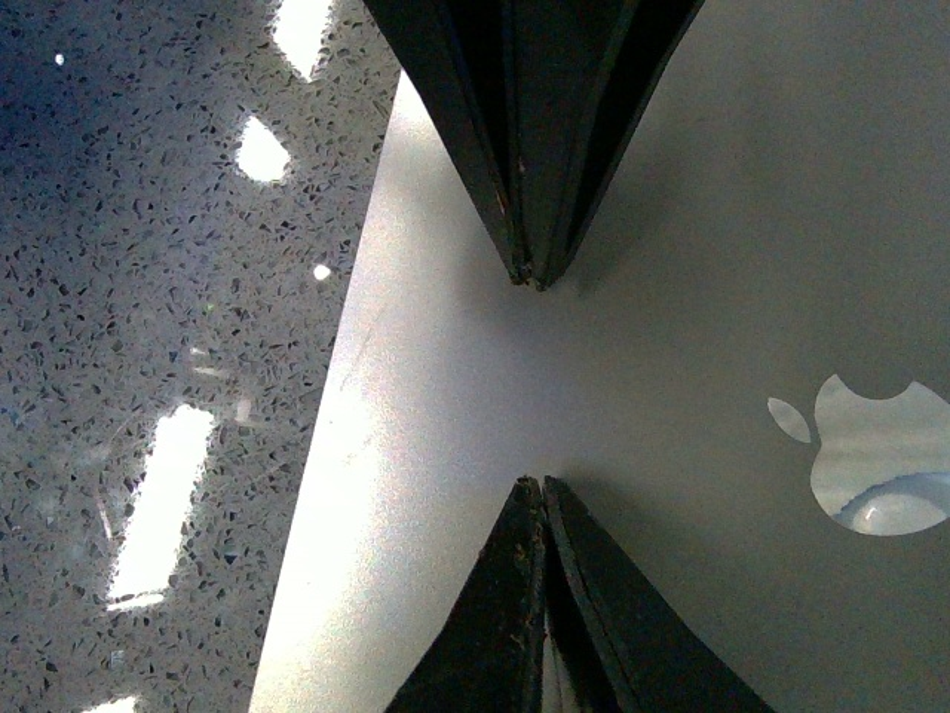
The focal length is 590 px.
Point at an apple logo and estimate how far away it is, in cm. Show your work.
Pixel: (882, 461)
Opposite edges: (877, 533), (886, 398)
Size in pixels = sqrt((886 - 877)^2 + (533 - 398)^2) = 135 px
Real size ≈ 2.5 cm
Depth = focal length * real size / size in pixels = 590 * 2.5 / 135 = 10.9 cm
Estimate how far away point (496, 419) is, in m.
0.113
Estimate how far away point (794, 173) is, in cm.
12.1
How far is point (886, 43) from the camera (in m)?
0.128
